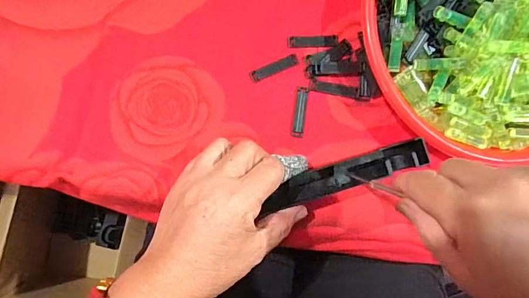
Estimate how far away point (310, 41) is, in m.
0.346
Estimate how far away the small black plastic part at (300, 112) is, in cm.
34.2
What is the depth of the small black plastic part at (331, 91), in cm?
34.7
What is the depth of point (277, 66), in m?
0.342
